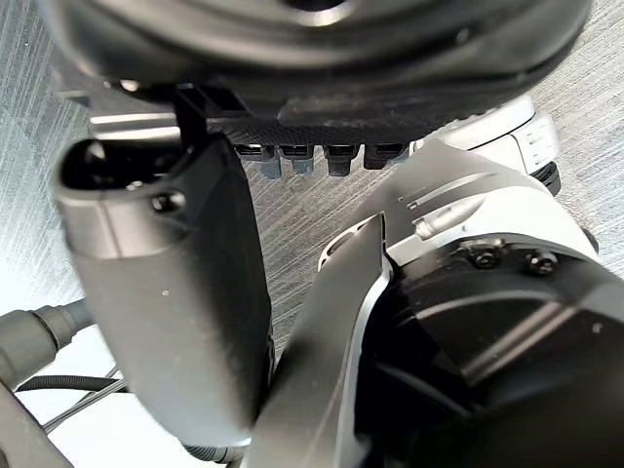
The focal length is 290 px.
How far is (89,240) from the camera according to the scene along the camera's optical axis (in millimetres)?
45

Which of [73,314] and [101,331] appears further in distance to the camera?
[73,314]

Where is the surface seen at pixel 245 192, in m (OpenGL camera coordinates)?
(-0.017, 0.010, -0.069)

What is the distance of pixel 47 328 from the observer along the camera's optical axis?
1.195ft

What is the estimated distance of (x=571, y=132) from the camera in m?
0.53

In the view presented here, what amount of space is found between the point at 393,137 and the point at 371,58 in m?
0.04

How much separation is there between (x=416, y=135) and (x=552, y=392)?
0.214 feet

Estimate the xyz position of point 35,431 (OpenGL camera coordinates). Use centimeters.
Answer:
(-24.3, -16.9, -24.5)

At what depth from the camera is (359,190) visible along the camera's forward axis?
699 mm

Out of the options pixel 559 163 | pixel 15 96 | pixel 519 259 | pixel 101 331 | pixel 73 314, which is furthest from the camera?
pixel 15 96

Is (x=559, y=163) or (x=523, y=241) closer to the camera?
(x=523, y=241)

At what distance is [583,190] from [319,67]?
0.71 metres

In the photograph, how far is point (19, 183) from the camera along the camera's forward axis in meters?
1.10

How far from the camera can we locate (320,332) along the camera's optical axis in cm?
7.5

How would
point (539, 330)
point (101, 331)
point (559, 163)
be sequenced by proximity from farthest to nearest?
1. point (559, 163)
2. point (539, 330)
3. point (101, 331)

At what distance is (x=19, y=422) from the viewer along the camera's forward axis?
0.793 feet

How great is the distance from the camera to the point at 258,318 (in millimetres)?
71

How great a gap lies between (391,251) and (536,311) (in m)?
0.05

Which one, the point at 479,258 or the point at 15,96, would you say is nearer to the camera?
the point at 479,258

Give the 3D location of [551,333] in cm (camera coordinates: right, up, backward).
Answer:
(5.7, -2.4, -7.1)

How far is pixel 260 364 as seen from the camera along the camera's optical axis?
0.232 ft

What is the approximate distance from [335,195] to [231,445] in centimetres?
67.7

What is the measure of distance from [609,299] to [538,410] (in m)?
0.04
